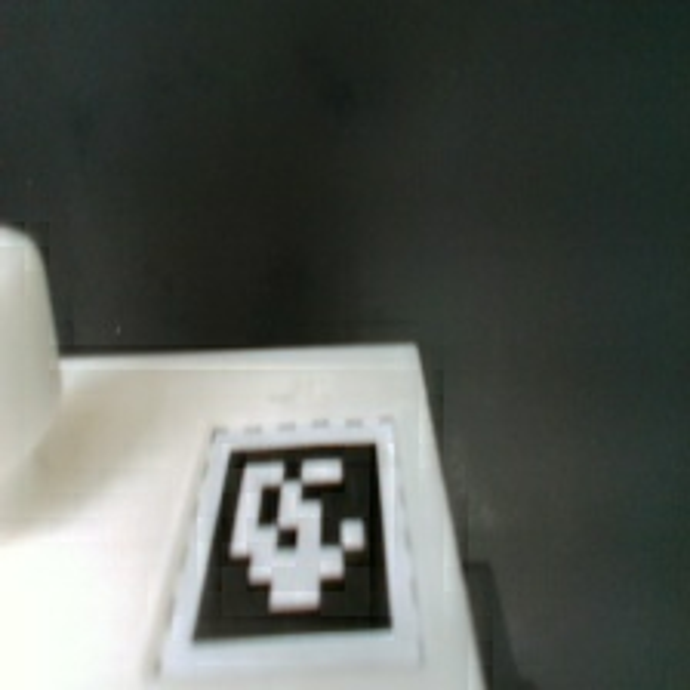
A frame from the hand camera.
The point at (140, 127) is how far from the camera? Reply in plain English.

The depth is 12.7cm.

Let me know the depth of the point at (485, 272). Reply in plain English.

I'd estimate 13.6cm.

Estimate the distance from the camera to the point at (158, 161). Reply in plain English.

About 12.8cm.

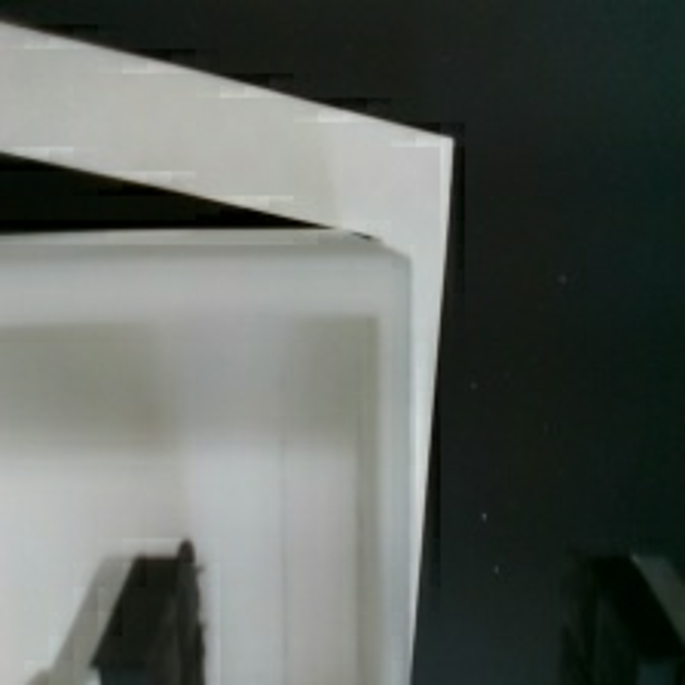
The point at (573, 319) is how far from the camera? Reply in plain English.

The depth is 18.7cm.

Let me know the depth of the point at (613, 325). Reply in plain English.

I'd estimate 18.9cm.

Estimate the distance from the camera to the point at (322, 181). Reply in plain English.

About 14.5cm.

